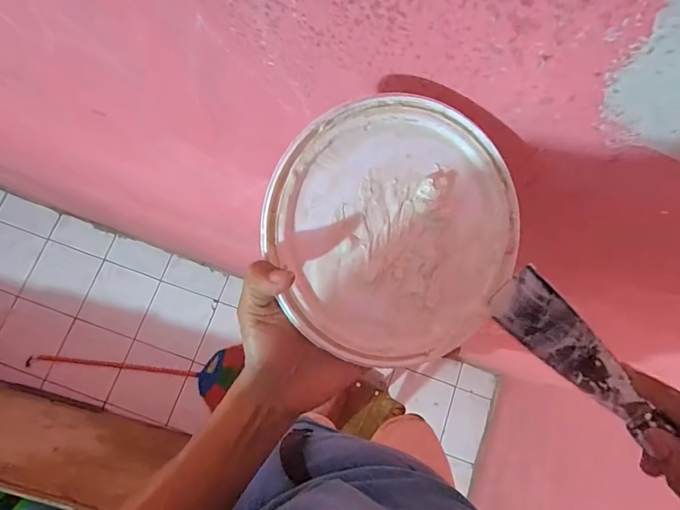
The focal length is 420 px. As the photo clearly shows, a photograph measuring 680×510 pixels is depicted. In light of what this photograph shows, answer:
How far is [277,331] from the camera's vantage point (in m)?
0.268

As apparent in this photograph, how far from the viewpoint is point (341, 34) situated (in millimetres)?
277

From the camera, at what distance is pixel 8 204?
2195 millimetres

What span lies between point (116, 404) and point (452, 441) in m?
1.635

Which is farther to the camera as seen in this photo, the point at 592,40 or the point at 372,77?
the point at 372,77

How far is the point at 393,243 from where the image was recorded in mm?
284

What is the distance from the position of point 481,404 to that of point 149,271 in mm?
1780

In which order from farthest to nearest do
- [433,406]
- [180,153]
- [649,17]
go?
[433,406]
[180,153]
[649,17]

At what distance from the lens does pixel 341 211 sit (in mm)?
274

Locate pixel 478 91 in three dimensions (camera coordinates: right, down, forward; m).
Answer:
(0.092, -0.109, 0.278)

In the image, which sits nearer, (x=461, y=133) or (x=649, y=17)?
(x=649, y=17)

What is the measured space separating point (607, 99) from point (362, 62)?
0.156 meters

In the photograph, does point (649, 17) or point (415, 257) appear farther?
point (415, 257)

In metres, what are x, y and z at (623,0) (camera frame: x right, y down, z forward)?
(0.129, -0.116, 0.190)

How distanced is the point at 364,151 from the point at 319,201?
0.045m

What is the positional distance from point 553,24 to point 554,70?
3.4 centimetres

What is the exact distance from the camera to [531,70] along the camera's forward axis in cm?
24.6

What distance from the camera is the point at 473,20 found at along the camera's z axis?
0.229 m

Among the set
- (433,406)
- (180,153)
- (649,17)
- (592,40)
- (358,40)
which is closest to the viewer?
(649,17)

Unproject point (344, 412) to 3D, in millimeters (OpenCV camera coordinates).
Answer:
(15, 479, 1266)

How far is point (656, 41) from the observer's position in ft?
0.664

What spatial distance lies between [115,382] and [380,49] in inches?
86.56

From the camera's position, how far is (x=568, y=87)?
250 mm
